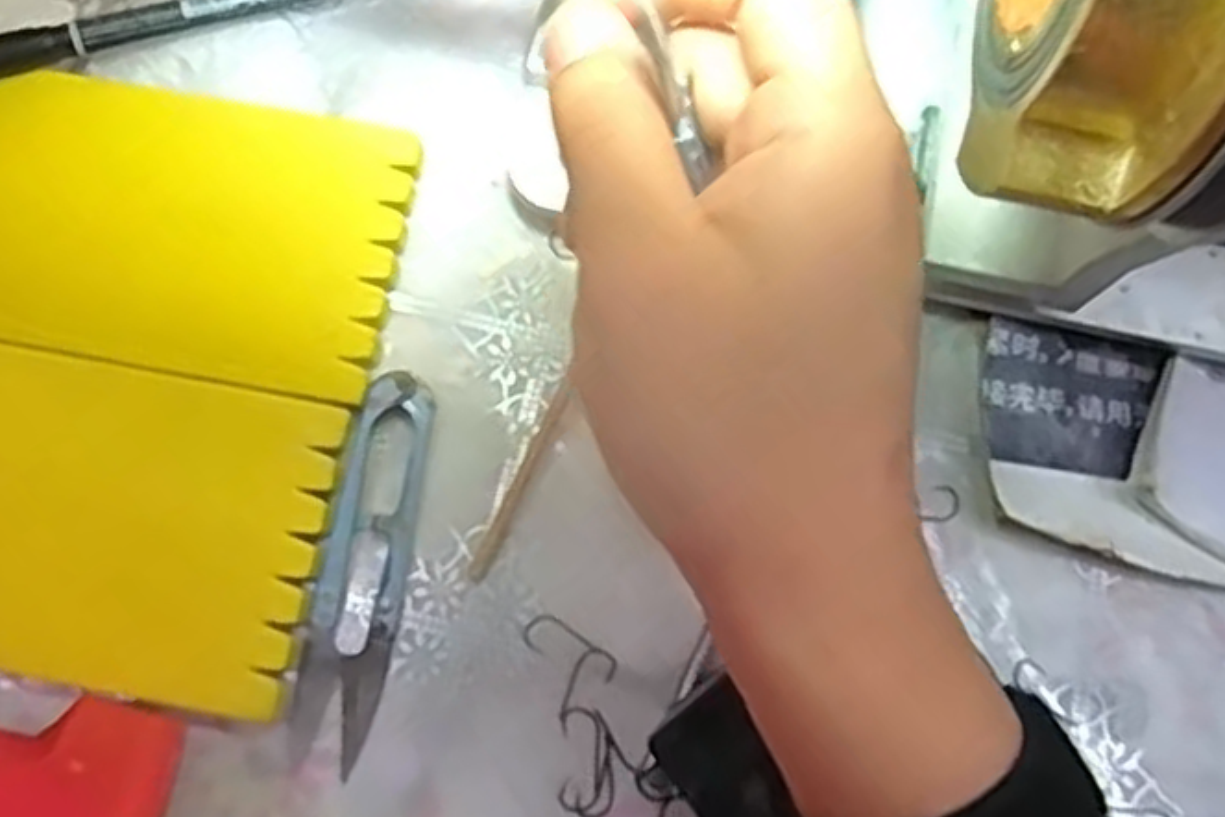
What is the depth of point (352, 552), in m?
0.304
